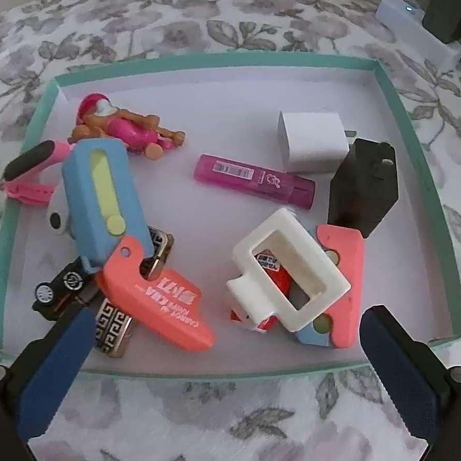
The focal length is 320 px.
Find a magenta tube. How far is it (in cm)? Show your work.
Pixel: (251, 179)
Edge pixels: (196, 165), (313, 195)
Size in pixels = √((313 − 196)² + (195 − 165)²) = 121 px
Physical size ≈ 7.9 cm
Distance = focal length × physical size / size in pixels = 320 × 7.9 / 121 = 20.9 cm
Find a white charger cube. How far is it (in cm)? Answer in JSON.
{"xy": [310, 139], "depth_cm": 19.7}
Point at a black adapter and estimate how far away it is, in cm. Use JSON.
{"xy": [448, 9], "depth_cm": 22.4}
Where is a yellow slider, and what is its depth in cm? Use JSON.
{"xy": [102, 200], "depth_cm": 15.1}
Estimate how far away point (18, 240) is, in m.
0.193
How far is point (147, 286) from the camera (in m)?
0.147
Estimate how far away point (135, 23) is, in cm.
31.2
